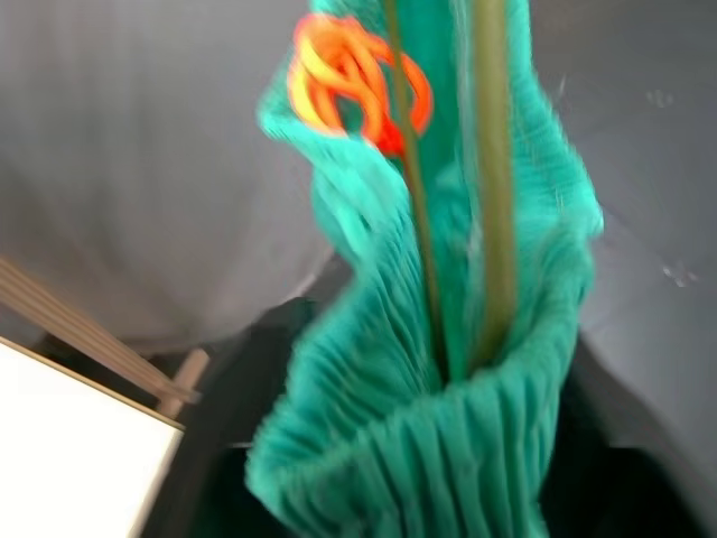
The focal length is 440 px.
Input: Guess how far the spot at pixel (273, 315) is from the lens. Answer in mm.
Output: 73 millimeters, roughly.
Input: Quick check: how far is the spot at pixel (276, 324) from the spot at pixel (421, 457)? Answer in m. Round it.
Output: approx 0.03 meters
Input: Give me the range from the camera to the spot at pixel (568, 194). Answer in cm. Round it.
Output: I'd estimate 8 centimeters.
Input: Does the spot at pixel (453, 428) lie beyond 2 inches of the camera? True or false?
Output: True.
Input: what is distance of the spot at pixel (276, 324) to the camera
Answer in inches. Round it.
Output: About 3 inches from the camera.
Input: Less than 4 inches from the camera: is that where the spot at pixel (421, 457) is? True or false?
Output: True.
